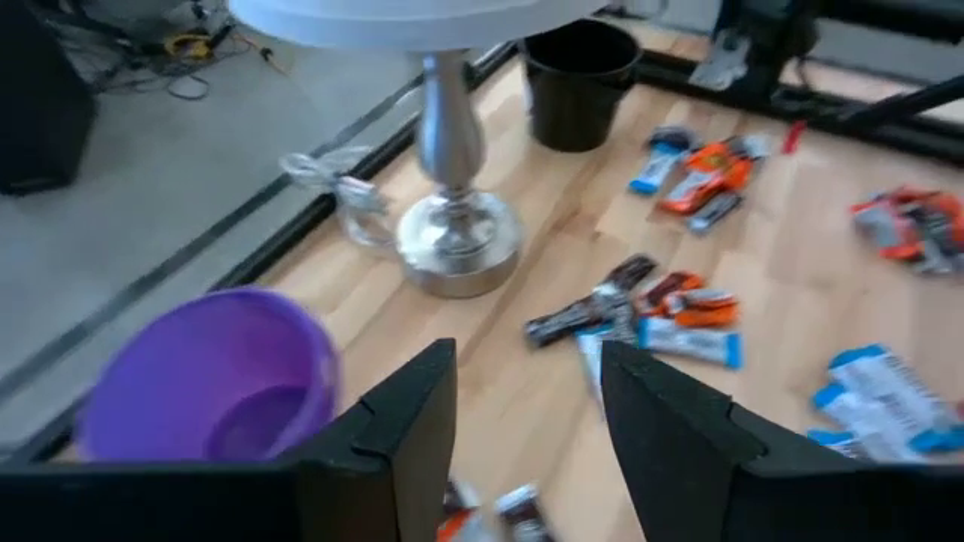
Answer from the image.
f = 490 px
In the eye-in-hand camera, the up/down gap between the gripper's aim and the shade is eighty-seven millimetres up.
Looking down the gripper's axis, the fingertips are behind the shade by one hundred forty-eight millimetres.
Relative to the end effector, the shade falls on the left.
